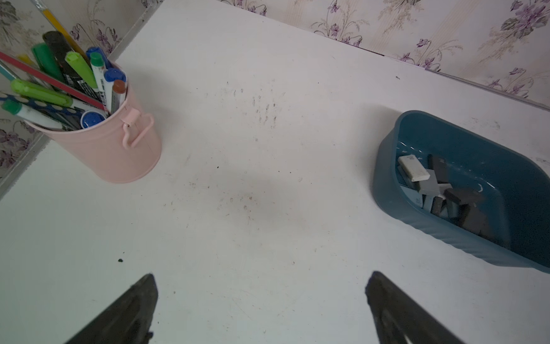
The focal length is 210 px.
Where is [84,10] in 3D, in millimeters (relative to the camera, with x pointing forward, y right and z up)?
(340, -330, 262)

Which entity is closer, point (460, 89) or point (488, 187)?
point (488, 187)

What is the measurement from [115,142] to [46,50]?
0.094 m

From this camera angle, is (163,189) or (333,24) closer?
(163,189)

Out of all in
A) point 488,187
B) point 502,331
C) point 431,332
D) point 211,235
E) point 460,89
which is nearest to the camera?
point 431,332

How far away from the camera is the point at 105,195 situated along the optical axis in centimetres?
26.5

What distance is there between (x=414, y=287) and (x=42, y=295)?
44.4 cm

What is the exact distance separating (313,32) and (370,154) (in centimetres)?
31.1

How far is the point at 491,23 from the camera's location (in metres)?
0.430

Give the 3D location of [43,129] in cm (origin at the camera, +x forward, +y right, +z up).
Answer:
(17.1, -19.9, 3.4)

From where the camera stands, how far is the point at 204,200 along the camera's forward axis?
0.951 ft

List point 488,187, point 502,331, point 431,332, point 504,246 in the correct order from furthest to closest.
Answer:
point 488,187, point 504,246, point 502,331, point 431,332

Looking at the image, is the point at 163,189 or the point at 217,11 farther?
the point at 217,11

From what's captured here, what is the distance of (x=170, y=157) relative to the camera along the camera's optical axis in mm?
303

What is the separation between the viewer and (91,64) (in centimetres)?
18.1

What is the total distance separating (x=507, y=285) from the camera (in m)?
0.327

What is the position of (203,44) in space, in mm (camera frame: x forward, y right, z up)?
(402, -143, 235)

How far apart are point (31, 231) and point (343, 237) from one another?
1.278 feet

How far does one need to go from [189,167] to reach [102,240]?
0.130m

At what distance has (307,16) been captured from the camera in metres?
0.469

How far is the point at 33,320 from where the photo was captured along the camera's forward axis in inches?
8.27

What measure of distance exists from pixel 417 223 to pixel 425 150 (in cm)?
14.5

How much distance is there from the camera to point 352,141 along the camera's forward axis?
1.236 feet
